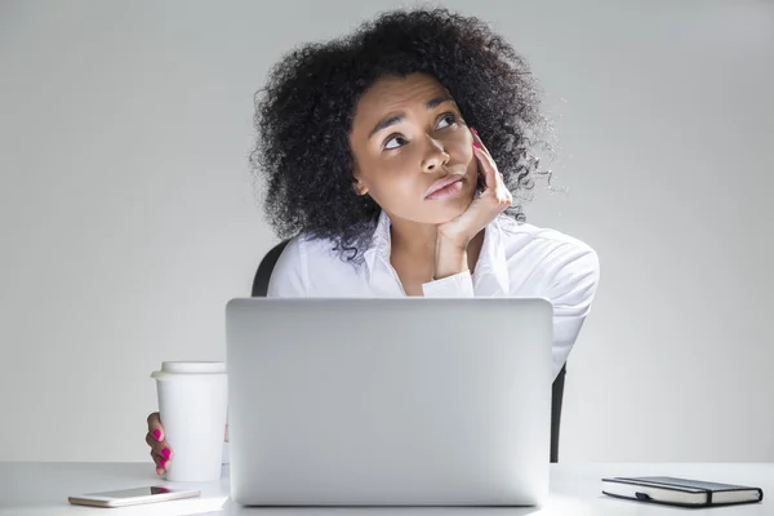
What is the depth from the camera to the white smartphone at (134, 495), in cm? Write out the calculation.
Edges: (71, 504), (198, 489)
Physical span across the view ≈ 15.3 cm
Span in pixels = sqrt((198 - 71)^2 + (504 - 489)^2) = 128 px
Focal length ≈ 970 px
Distance from the camera = focal length * physical span / span in pixels = 970 * 15.3 / 128 = 115.9 cm
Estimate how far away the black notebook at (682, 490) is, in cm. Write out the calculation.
Edges: (602, 483), (761, 501)
Physical span across the view ≈ 18.8 cm
Span in pixels = sqrt((761 - 602)^2 + (501 - 483)^2) = 160 px
Distance from the camera = focal length * physical span / span in pixels = 970 * 18.8 / 160 = 114.0 cm
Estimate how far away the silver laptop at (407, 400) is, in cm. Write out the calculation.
Edges: (229, 400), (549, 400)
Physical span across the view ≈ 35.0 cm
Span in pixels = 549 - 229 = 320 px
Distance from the camera = focal length * physical span / span in pixels = 970 * 35.0 / 320 = 106.1 cm
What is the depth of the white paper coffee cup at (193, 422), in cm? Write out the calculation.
Edges: (189, 361), (189, 482)
Physical span across the view ≈ 17.1 cm
Span in pixels = 482 - 361 = 121 px
Distance from the camera = focal length * physical span / span in pixels = 970 * 17.1 / 121 = 137.1 cm
